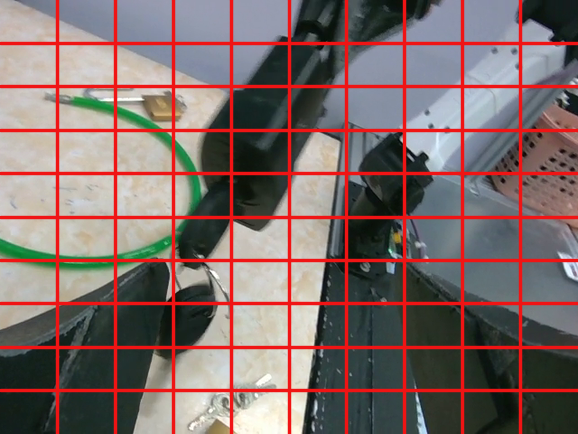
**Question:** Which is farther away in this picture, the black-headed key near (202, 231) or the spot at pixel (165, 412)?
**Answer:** spot at pixel (165, 412)

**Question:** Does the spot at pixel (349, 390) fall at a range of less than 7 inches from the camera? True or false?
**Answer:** False.

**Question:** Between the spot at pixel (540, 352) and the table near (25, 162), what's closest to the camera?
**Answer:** spot at pixel (540, 352)

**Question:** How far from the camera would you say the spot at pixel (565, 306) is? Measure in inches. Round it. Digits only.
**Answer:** 26

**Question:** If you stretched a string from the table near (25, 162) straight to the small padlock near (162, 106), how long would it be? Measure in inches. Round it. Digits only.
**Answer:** 9

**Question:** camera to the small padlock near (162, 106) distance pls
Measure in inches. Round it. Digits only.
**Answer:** 24

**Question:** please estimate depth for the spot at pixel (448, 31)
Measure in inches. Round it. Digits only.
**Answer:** 27

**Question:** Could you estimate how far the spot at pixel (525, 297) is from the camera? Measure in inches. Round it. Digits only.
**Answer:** 25

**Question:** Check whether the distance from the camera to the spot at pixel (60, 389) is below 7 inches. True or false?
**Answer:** True.

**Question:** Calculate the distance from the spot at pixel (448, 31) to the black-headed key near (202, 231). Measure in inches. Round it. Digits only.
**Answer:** 28

